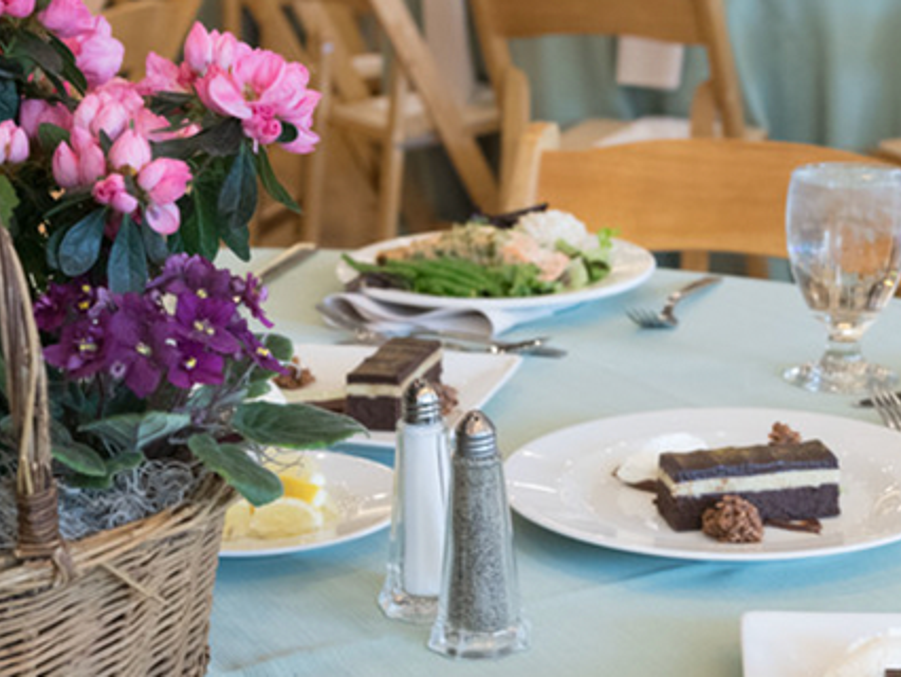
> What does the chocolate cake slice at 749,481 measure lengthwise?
Roughly 0.09 meters.
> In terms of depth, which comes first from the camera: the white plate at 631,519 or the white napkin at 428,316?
the white plate
